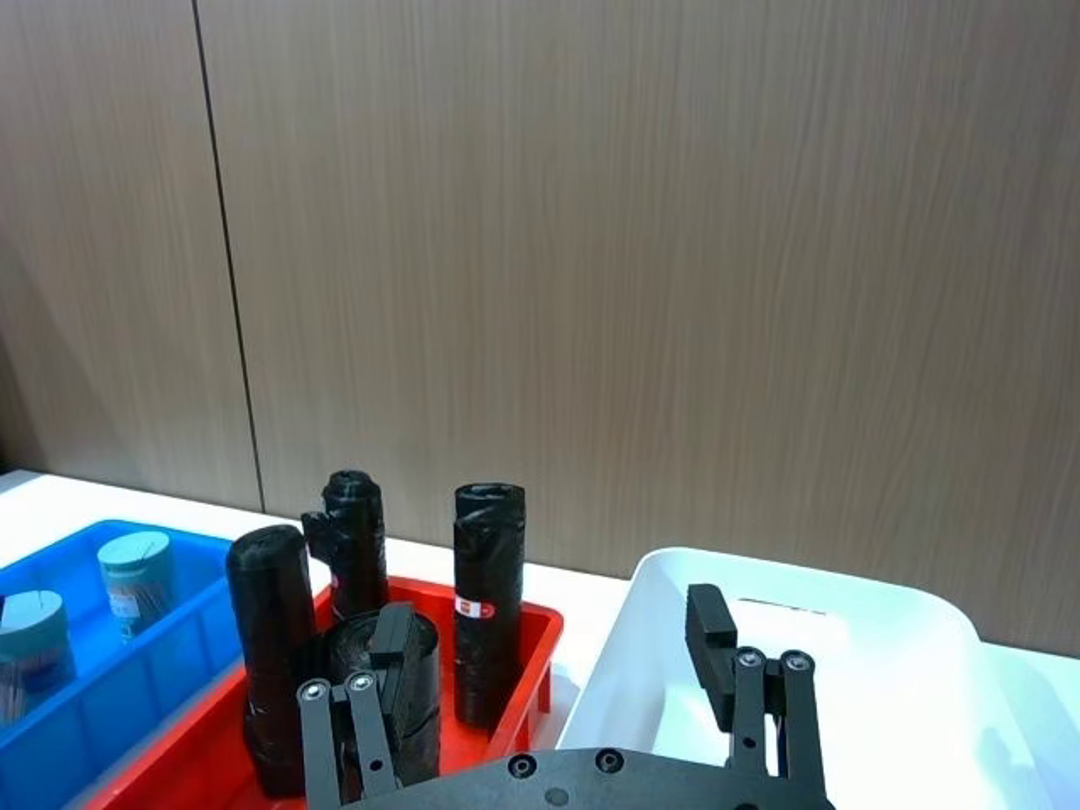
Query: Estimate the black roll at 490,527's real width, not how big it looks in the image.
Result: That'd be about 4 cm.
